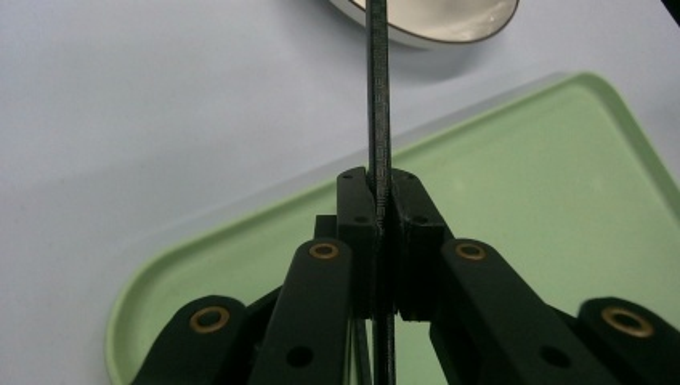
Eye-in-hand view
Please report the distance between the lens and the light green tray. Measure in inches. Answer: about 9.7 in
